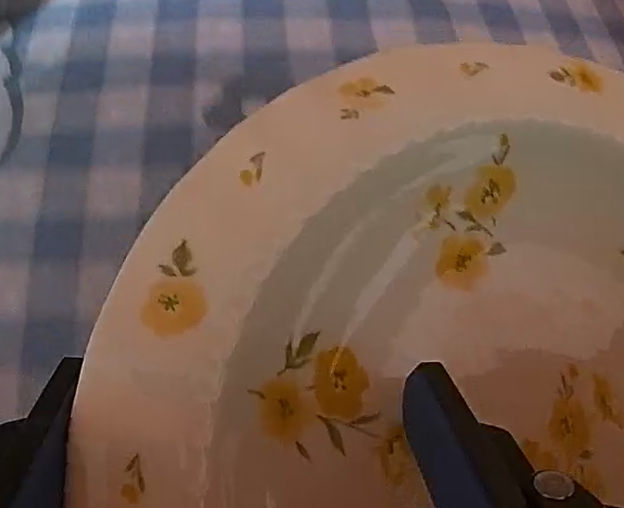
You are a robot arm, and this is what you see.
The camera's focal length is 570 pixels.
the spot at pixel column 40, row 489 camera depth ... 0.080 m
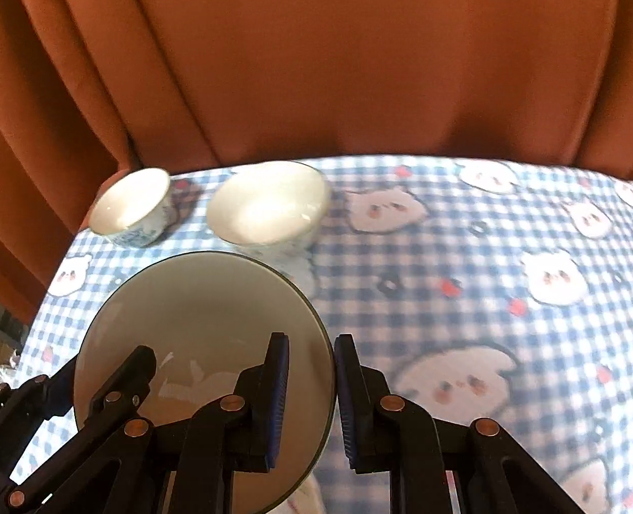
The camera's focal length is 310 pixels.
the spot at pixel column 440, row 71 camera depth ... 0.319 m
